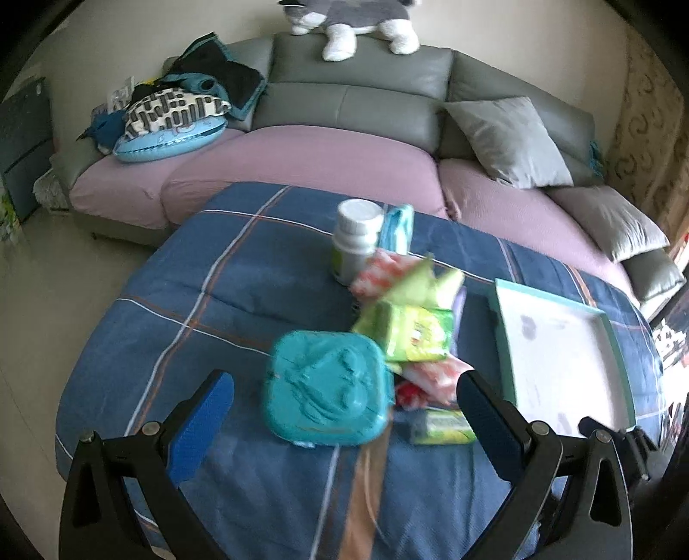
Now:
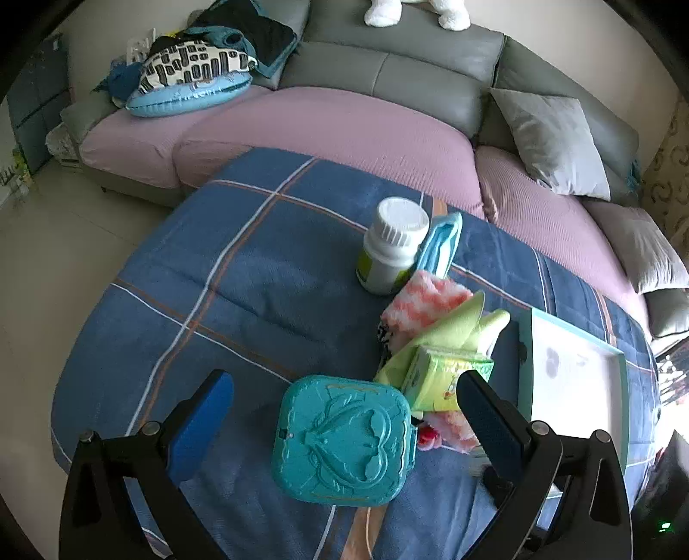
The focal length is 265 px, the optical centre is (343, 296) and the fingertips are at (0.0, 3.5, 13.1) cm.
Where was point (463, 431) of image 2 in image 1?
[440, 378]
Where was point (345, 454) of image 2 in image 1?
[324, 386]
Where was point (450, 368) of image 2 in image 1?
[413, 315]
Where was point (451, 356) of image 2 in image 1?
[411, 306]
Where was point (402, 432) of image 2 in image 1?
[375, 367]
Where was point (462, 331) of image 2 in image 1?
[419, 287]
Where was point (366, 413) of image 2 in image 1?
[340, 351]
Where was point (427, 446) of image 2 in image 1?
[412, 405]
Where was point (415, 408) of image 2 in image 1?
[389, 357]
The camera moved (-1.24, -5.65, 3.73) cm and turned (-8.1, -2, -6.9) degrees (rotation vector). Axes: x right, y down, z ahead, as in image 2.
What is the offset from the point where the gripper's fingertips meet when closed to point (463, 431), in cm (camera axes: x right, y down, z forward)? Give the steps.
Match in image 1: (440, 378)
Lens distortion: too large to triangulate
Depth ≈ 17.0 cm
Right of the camera ≈ 9.3 cm
Down from the camera ≈ 10.4 cm
Offset = (right, down, depth) - fingertips = (9.3, 10.4, 17.0) - (0.0, 3.5, 13.1) = (9.3, 6.9, 3.9) cm
Between the fingers? no
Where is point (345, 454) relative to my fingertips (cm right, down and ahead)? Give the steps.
Match in image 1: (324, 386)
Lens distortion: too large to triangulate
Depth ≈ 13.1 cm
Right of the camera ≈ 0.1 cm
Down from the camera ≈ 9.0 cm
Offset = (right, down, depth) - fingertips = (0.1, 9.0, 13.1) - (0.0, 3.5, 13.1) = (0.1, 5.5, 0.0) cm
Between the fingers? no
